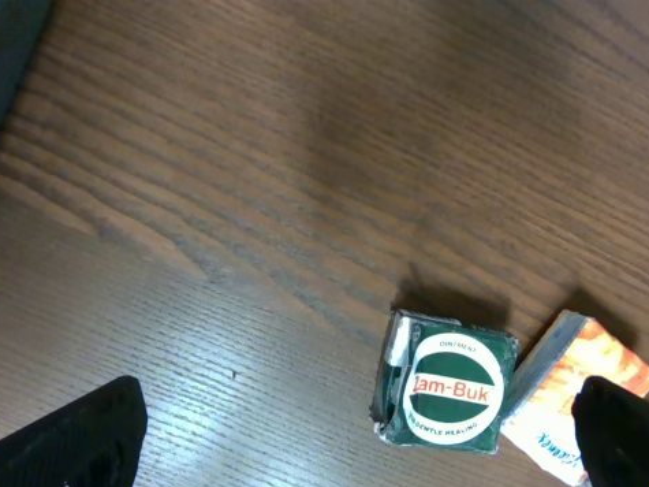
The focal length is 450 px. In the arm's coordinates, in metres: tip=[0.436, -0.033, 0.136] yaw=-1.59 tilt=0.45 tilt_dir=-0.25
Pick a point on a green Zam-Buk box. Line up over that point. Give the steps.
Green Zam-Buk box: pixel (448, 361)
Going straight down, the gripper lands at: (324, 304)
Error right in the image ~ 0.059 m
Error up in the image ~ -0.024 m
Image right, in the arm's axes = (cos(yaw), sin(yaw)) = (cos(-1.59), sin(-1.59)) = (-0.019, -1.000)
Image up, in the arm's axes = (-sin(yaw), cos(yaw)) = (1.000, -0.019)
Move = error right * image right + error up * image up = 0.059 * (-0.019, -1.000) + (-0.024) * (1.000, -0.019) = (-0.025, -0.059) m
New position = tip + move = (0.436, -0.033) + (-0.025, -0.059) = (0.411, -0.092) m
Length of the move = sqrt((-0.025)**2 + (-0.059)**2) = 0.064 m
Lined up already (within 0.02 m)? 0.064 >= 0.02, so no
